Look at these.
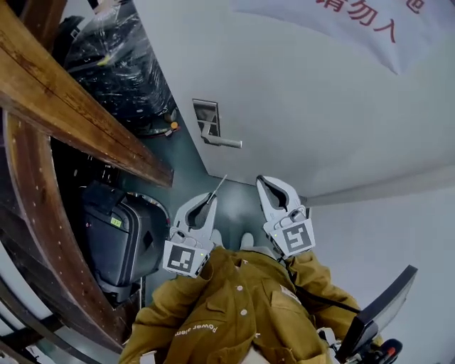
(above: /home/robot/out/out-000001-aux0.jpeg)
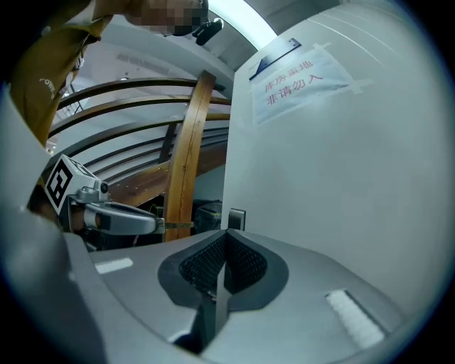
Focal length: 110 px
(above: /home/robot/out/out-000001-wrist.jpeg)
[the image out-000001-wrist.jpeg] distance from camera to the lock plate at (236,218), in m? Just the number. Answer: 0.34
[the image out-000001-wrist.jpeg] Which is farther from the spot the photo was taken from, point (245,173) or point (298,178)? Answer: point (245,173)
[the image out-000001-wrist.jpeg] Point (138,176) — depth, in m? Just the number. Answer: 0.56
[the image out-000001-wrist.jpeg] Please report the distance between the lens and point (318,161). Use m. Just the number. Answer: 0.18
